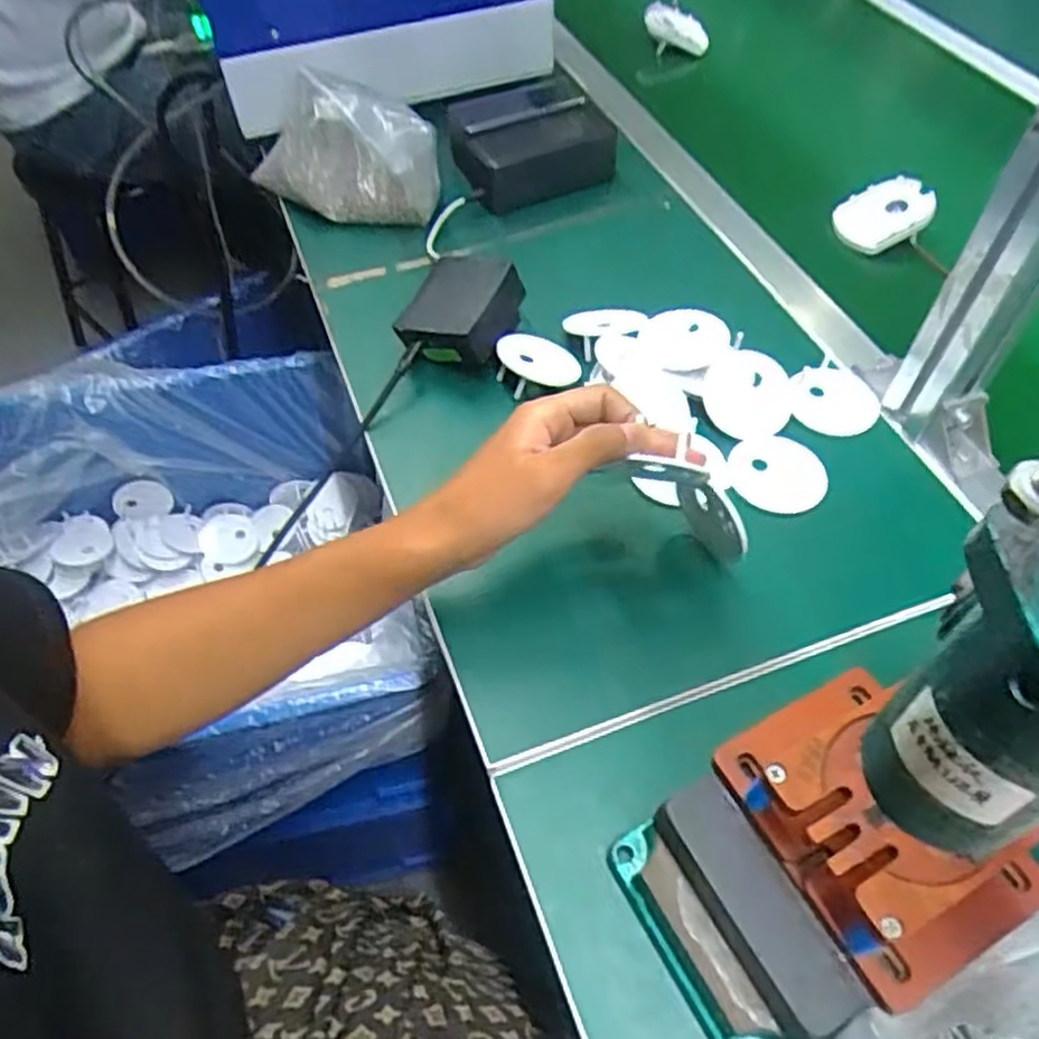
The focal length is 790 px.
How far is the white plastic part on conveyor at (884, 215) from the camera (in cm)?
67.1
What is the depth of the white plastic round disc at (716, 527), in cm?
45.7
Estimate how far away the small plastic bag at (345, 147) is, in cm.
66.4
